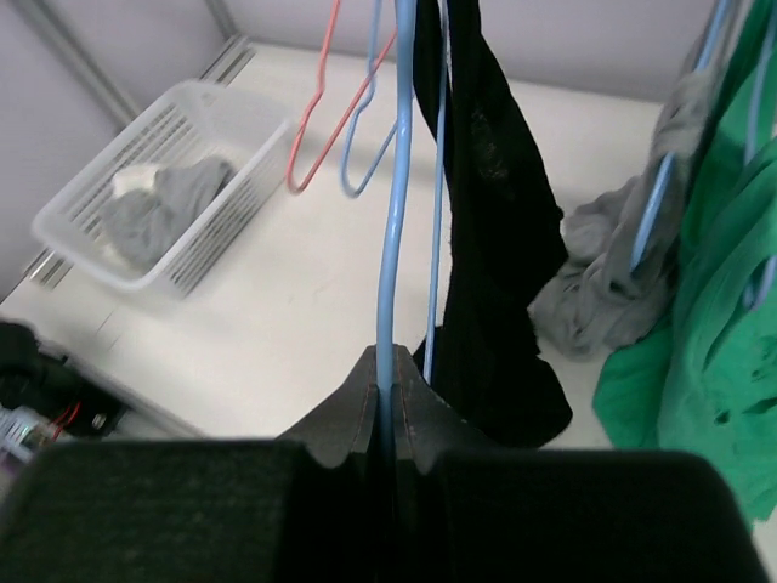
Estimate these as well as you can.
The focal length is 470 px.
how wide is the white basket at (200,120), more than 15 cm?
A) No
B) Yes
B)
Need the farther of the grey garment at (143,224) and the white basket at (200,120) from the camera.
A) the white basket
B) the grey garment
A)
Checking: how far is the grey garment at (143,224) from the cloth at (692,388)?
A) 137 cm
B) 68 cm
B)
